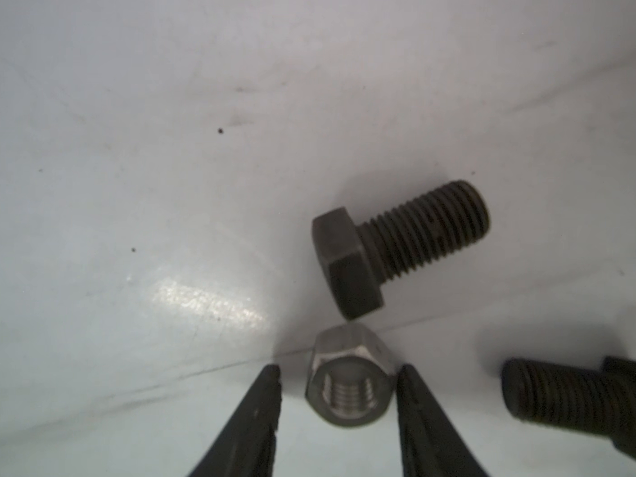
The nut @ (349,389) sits 0.8 centimeters from the gripper's fingertips.
